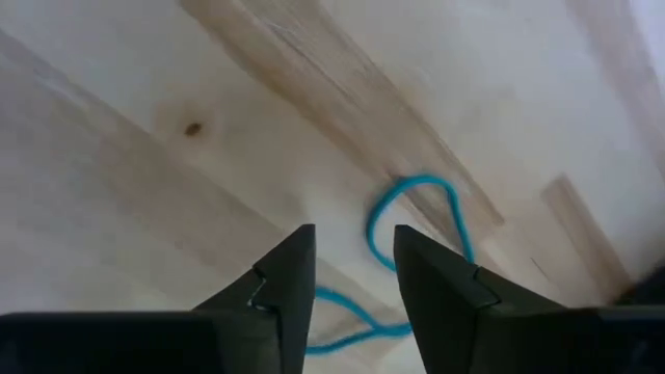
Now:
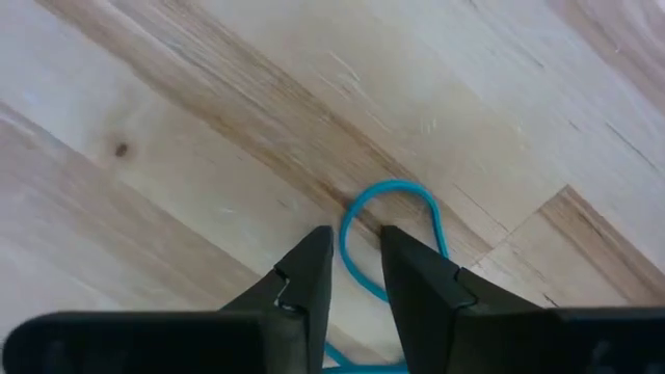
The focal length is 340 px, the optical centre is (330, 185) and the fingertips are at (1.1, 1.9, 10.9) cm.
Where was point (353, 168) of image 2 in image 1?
[414, 154]
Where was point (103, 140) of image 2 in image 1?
[175, 121]
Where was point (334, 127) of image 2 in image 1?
[405, 116]
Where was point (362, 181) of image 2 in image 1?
[418, 166]
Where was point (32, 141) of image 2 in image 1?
[92, 117]
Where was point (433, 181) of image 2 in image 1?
[474, 168]
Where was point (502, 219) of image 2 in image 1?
[510, 198]
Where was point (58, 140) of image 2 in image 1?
[123, 117]
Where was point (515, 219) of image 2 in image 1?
[523, 200]
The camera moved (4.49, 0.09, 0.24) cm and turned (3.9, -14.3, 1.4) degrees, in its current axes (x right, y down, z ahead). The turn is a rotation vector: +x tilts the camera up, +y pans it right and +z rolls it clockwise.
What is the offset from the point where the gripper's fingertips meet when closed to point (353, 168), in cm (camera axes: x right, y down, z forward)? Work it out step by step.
Same point in image 1: (414, 154)
Lens distortion: small
Without the rotation = (414, 154) rotated by (-3.9, 14.3, -1.4) degrees = (511, 172)
Shift in x = 511 - 353 = 158 px
Pixels from centre = 511 - 330 = 181 px
Depth = (focal length × move right - pixels from centre × move ahead) / shift = (340 × 4.49 - 181 × 0.24) / 158 = (1526.6 - 43.44) / 158 = 1483.16 / 158 = 9.4 cm
Right of the camera = (x - centre x) × depth / focal length = (353 - 330) × 9.4 / 340 = 0.6 cm
Down from the camera = (y - centre y) × depth / focal length = (168 - 185) × 9.4 / 340 = -0.5 cm
Offset = (right, down, depth) - fingertips = (0.6, -0.5, 9.4) - (1.1, 1.9, 10.9) = (-0.5, -2.4, -1.5) cm
Would the fingertips close on that exact spot? no
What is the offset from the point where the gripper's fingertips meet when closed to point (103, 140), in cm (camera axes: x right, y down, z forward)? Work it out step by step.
Same point in image 1: (175, 121)
Lens distortion: small
Without the rotation = (175, 121) rotated by (-3.9, 14.3, -1.4) degrees = (269, 151)
Shift in x = 269 - 103 = 166 px
Pixels from centre = 269 - 330 = -61 px
Depth = (focal length × move right - pixels from centre × move ahead) / shift = (340 × 4.49 - (-61) × 0.24) / 166 = (1526.6 - (-14.64)) / 166 = 1541.24 / 166 = 9.3 cm
Right of the camera = (x - centre x) × depth / focal length = (103 - 330) × 9.3 / 340 = -6.2 cm
Down from the camera = (y - centre y) × depth / focal length = (140 - 185) × 9.3 / 340 = -1.2 cm
Offset = (right, down, depth) - fingertips = (-6.2, -1.2, 9.3) - (1.1, 1.9, 10.9) = (-7.3, -3.1, -1.6) cm
Would the fingertips close on that exact spot? no
